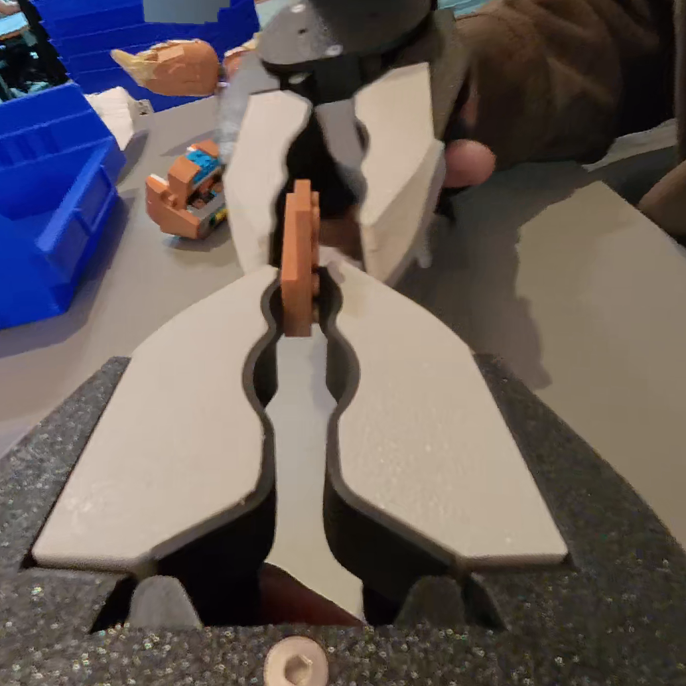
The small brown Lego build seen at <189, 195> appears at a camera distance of 36 centimetres.
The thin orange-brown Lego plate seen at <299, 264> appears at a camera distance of 12 centimetres.
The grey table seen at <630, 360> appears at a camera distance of 23 centimetres.
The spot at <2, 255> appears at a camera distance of 31 centimetres.
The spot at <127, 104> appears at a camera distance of 57 centimetres.
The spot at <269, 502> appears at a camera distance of 7 centimetres.
